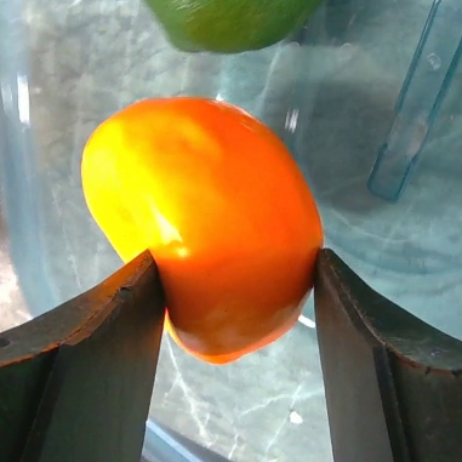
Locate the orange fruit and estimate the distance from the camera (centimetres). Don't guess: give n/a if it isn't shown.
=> x=211, y=218, 11.8 cm
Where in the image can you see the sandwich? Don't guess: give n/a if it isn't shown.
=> n/a
